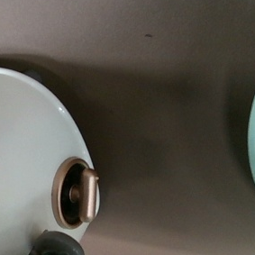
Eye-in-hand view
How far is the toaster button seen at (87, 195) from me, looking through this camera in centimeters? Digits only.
18.5

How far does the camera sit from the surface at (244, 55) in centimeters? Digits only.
16.2

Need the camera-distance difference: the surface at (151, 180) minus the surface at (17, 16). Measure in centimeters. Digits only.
4.2

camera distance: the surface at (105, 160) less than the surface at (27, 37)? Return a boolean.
false

